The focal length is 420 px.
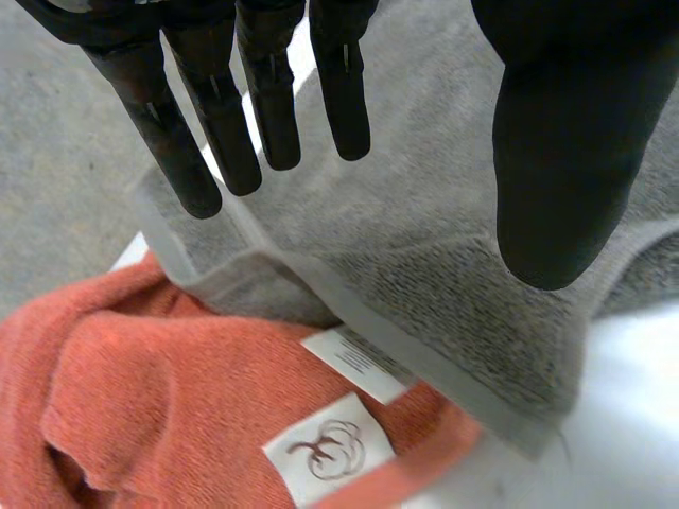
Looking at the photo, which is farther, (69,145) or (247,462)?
(69,145)

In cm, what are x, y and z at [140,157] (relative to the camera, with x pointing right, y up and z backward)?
(-29.2, 14.7, -60.4)

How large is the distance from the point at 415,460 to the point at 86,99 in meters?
0.60

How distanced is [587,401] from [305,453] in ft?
0.41

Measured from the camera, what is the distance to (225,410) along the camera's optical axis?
189 millimetres

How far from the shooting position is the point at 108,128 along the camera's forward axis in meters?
0.57

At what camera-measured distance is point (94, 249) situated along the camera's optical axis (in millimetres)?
602

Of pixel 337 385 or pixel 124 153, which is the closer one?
pixel 337 385

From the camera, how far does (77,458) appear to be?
0.19 metres

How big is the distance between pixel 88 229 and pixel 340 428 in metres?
0.55

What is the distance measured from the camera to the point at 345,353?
0.631 ft

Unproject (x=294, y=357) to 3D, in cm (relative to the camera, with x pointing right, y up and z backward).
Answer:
(-2.1, -4.7, -19.4)

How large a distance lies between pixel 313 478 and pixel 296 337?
0.208 feet

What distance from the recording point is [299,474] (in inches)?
7.38

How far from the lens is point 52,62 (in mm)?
513

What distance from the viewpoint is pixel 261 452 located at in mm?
189

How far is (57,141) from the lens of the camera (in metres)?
0.54

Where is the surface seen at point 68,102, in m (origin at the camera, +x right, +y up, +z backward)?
(-0.352, 0.202, -0.534)

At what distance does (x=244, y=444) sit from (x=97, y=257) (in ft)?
1.74

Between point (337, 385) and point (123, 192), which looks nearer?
point (337, 385)

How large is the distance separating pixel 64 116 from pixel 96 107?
4.0 cm
